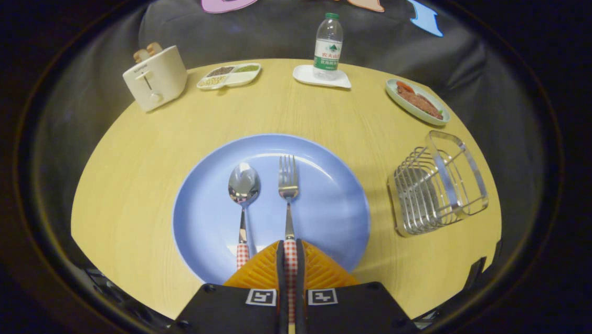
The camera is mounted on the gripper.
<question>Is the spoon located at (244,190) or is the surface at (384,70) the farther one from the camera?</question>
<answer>the surface at (384,70)</answer>
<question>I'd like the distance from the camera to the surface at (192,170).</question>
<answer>176 mm</answer>
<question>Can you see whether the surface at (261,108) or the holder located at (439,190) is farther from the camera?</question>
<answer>the surface at (261,108)</answer>
